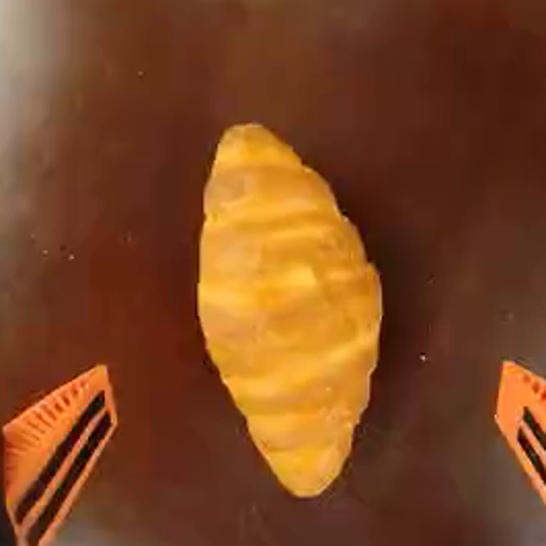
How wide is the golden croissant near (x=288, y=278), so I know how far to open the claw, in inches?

2.6

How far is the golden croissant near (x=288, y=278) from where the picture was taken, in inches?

6.6

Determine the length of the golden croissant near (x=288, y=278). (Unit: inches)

5.2

